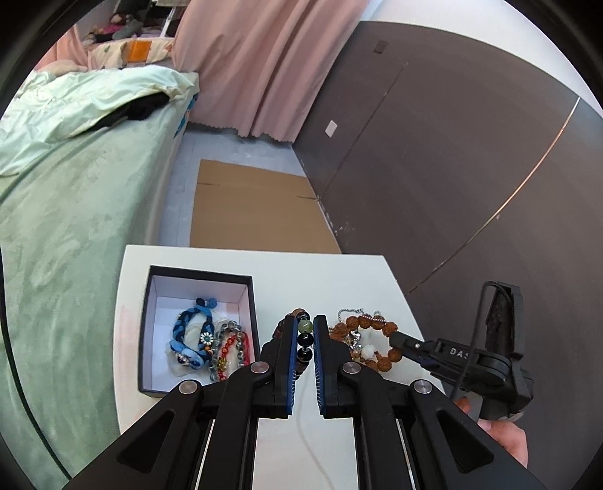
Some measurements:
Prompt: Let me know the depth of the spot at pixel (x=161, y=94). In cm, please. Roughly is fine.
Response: 46 centimeters.

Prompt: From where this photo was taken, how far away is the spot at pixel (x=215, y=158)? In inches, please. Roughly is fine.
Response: 47 inches.

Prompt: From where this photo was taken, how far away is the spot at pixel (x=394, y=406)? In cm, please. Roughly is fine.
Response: 6 centimeters.

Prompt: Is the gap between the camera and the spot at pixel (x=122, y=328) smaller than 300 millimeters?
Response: Yes.

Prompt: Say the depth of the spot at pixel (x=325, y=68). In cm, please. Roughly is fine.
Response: 114 centimeters.

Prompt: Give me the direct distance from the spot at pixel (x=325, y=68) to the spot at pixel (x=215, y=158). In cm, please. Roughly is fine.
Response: 95 centimeters.

